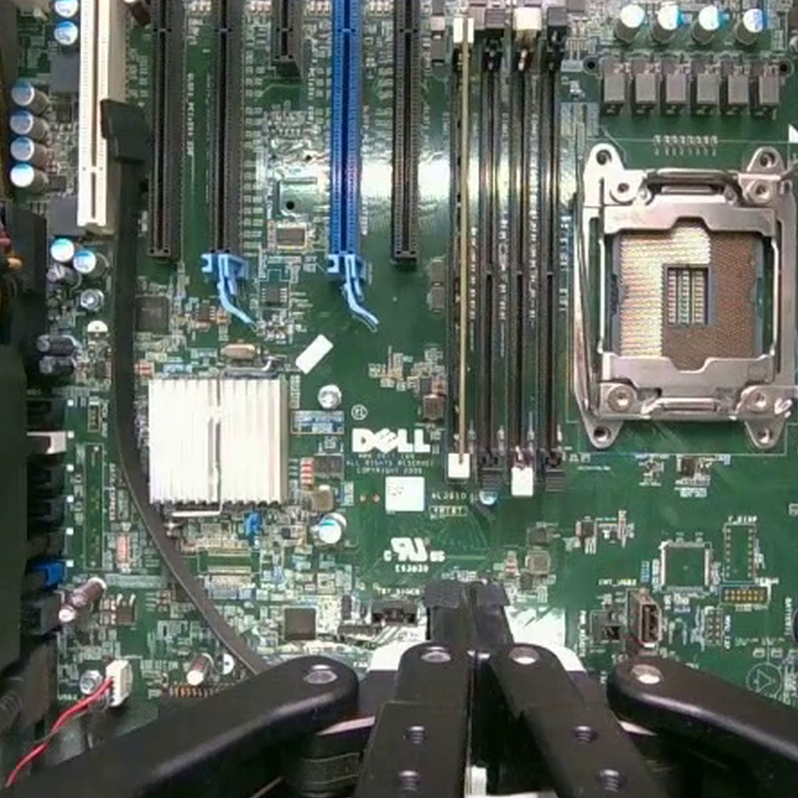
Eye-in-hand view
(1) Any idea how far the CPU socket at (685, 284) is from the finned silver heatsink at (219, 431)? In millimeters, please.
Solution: 165
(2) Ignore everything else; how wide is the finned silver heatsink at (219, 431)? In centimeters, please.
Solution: 4.6
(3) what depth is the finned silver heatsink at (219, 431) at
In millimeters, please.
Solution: 234
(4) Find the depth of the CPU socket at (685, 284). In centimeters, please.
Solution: 24.0
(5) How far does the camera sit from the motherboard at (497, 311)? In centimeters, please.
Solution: 24.0
